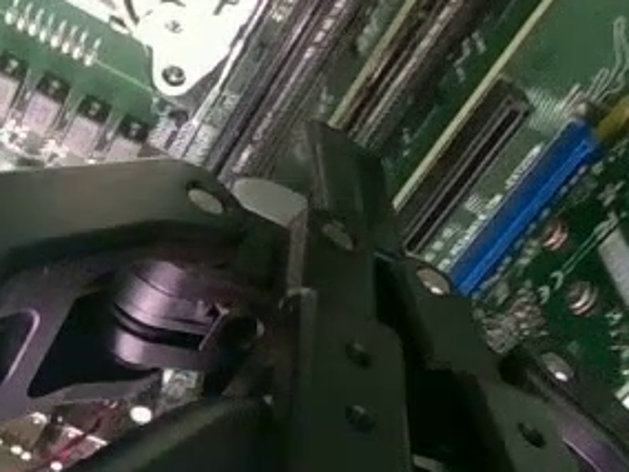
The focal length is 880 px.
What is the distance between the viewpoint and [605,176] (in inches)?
7.30

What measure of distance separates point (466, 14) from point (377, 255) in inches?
2.96

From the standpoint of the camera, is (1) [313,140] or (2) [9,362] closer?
(2) [9,362]

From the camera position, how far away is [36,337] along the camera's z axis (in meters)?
0.099

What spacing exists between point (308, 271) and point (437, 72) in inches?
3.50

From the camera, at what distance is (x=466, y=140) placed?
20.2 cm

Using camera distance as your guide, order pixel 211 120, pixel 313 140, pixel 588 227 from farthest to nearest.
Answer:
pixel 211 120 > pixel 588 227 > pixel 313 140

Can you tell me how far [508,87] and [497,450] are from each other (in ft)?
0.387

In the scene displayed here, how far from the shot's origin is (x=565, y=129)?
0.670 feet

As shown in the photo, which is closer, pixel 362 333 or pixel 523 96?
pixel 362 333

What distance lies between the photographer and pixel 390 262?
13.6 cm

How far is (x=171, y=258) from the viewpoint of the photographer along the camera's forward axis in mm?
112

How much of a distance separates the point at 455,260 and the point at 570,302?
0.169 ft

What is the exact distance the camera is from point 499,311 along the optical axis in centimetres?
20.0

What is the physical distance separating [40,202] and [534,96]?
133mm

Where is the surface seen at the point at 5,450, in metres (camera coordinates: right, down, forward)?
(-0.085, 0.059, 0.236)

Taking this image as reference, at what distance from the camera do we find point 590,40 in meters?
0.193

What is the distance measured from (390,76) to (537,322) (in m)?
0.062

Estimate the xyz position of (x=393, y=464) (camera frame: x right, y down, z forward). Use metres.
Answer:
(0.007, 0.021, 0.083)

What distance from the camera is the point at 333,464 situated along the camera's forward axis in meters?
0.079

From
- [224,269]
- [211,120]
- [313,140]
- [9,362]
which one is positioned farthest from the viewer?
[211,120]

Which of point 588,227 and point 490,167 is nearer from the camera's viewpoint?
point 588,227

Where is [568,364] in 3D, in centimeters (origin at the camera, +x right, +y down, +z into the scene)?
(3.7, 1.9, 13.0)
